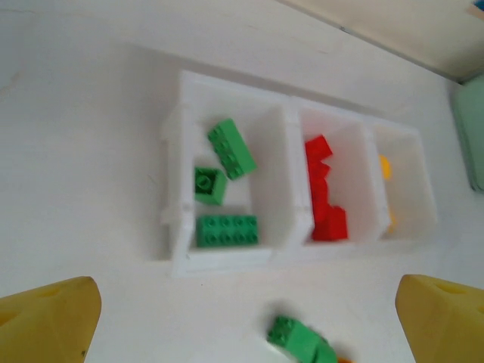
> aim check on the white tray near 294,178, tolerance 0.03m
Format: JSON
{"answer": false}
